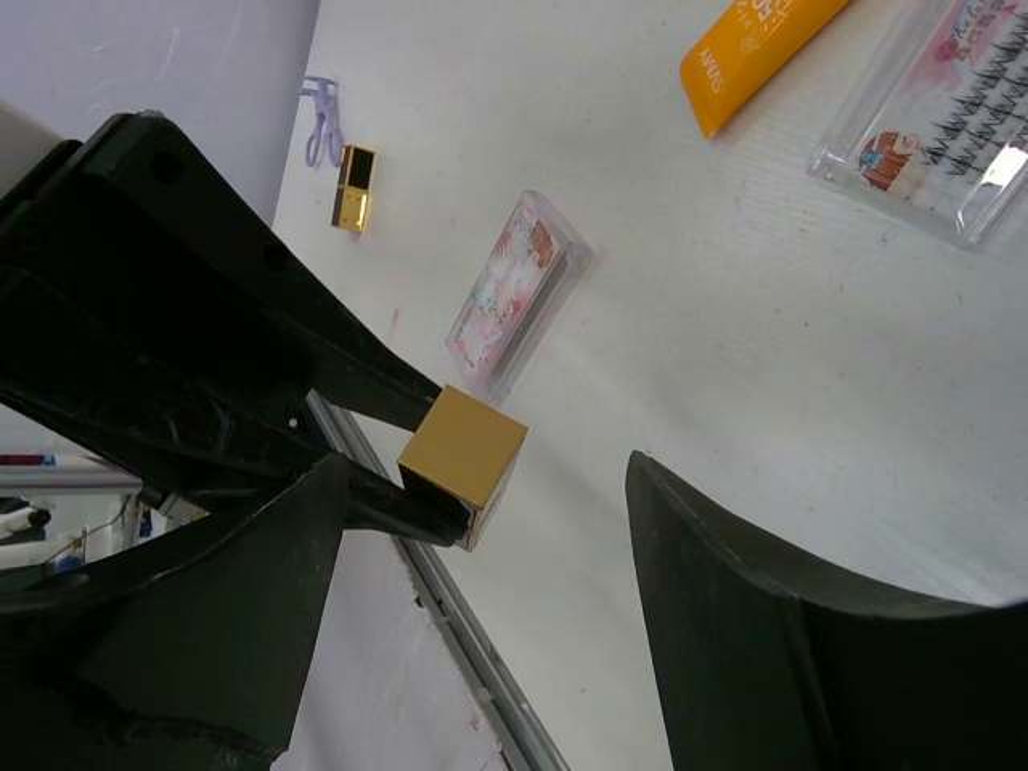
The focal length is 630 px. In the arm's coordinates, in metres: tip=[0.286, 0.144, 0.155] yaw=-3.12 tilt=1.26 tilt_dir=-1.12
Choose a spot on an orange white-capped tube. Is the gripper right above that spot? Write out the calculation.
Orange white-capped tube: pixel (758, 32)
Going straight down, the gripper lands at: (487, 464)
Offset right in the picture ~ 0.010 m
Offset up in the picture ~ 0.170 m
Picture right, in the arm's axes = (cos(yaw), sin(yaw)) = (cos(-3.12), sin(-3.12)) = (-1.000, -0.022)
Picture up, in the arm's axes = (-sin(yaw), cos(yaw)) = (0.022, -1.000)
Move = offset right * picture right + offset up * picture up = 0.010 * (-1.000, -0.022) + 0.170 * (0.022, -1.000) = (-0.006, -0.170) m
Goal = tip + move = (0.286, 0.144) + (-0.006, -0.170) = (0.280, -0.026) m
Length of the move = sqrt((-0.006)**2 + (-0.170)**2) = 0.170 m
Lined up (within 0.02 m)? 0.170 >= 0.02, so no
